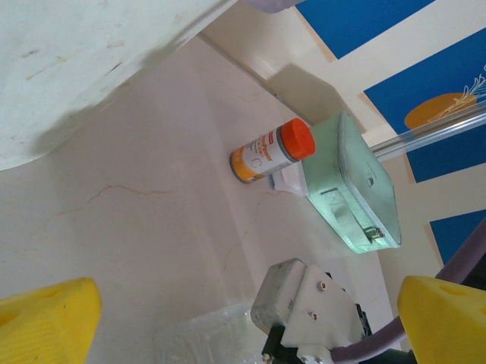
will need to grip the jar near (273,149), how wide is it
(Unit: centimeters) about 5.0 centimeters
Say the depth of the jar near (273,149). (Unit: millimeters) about 375 millimeters
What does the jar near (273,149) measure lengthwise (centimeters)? about 11.8 centimeters
